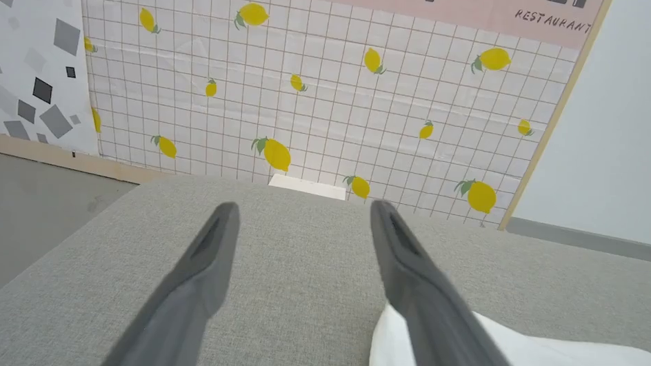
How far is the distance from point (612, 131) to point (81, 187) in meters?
1.671

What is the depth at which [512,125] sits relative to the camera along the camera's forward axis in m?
0.912

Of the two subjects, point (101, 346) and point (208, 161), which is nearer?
point (101, 346)

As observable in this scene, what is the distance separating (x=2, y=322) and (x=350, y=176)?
856mm

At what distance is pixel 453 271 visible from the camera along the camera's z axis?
0.369 meters

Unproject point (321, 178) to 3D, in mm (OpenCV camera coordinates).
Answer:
(-13, -16, 1021)

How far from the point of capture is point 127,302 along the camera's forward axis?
0.856 ft

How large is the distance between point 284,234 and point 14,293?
250mm

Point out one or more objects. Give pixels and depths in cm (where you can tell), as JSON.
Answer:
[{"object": "lemon-patterned wall panel", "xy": [336, 89], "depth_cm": 90.8}, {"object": "white block", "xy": [305, 187]}]

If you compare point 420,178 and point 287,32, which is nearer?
point 287,32

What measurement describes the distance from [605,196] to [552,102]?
0.506m

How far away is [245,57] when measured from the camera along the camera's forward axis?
88.7cm

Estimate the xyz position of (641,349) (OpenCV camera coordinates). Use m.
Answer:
(0.284, 0.150, 0.311)

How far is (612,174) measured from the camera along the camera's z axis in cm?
112.2

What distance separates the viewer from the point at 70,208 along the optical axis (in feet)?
3.103

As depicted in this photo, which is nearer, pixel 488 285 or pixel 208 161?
pixel 488 285

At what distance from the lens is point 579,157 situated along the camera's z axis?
3.640 feet

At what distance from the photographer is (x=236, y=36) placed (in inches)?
34.02
